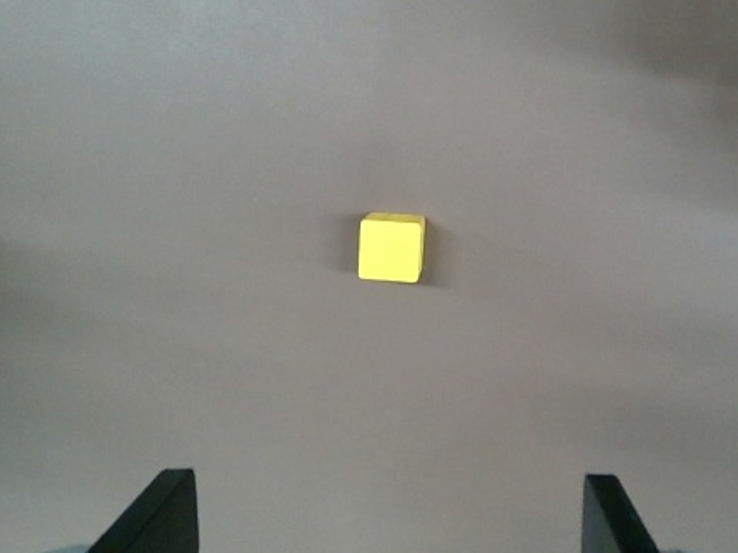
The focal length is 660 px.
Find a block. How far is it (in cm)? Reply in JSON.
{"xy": [391, 239], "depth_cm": 53.5}
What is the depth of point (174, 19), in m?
0.561
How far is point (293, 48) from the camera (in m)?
0.561
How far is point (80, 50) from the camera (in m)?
0.570
